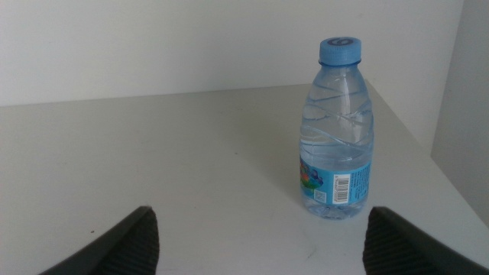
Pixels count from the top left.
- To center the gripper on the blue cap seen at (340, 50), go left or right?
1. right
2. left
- 1.
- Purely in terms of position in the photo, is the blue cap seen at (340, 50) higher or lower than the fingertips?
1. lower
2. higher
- 2.
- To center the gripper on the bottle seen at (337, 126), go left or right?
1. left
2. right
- 2.
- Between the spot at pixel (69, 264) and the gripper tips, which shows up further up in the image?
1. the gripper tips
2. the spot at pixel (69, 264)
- 1.
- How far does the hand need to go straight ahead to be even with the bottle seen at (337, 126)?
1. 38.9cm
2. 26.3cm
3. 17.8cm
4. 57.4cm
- 3.
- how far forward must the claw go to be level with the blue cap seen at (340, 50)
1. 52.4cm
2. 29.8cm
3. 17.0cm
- 3.
